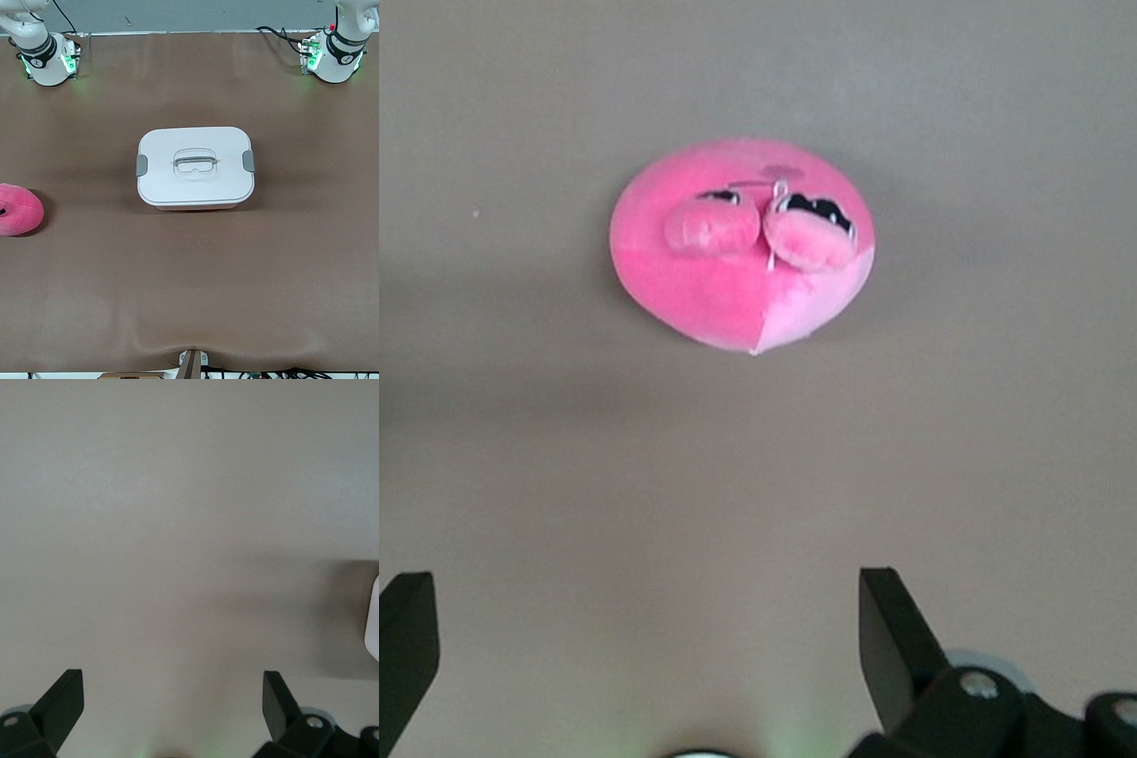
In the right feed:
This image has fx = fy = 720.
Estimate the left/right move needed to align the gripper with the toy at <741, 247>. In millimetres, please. right by 39 millimetres
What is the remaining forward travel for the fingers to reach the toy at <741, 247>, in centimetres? approximately 25.6 centimetres
